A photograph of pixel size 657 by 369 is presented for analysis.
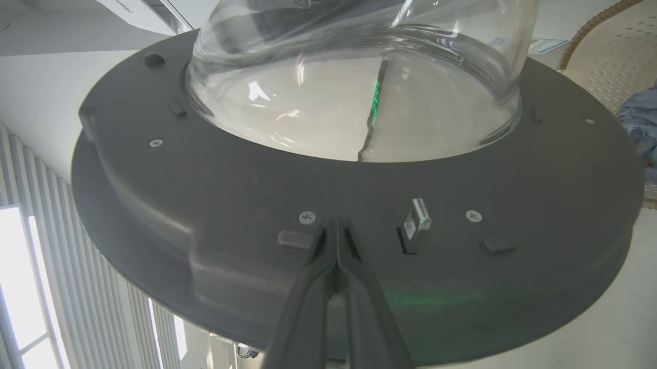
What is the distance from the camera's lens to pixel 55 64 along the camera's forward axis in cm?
112.3

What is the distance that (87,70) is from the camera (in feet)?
3.82

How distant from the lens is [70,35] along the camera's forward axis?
115.2 cm

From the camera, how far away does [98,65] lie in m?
1.15
